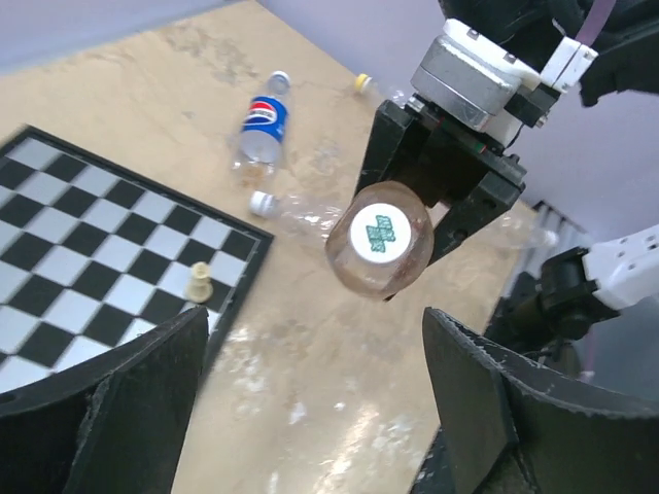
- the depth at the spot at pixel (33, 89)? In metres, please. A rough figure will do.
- Looks like 0.52 m.
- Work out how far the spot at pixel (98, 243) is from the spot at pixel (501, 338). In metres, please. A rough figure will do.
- Best guess: 0.51 m.
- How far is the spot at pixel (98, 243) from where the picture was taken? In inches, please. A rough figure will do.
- Depth: 16 in.
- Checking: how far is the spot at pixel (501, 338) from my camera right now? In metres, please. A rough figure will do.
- Depth: 0.54 m.
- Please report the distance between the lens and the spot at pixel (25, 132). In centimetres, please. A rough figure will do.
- Approximately 46 cm.
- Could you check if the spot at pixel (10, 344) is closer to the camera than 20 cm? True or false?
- False
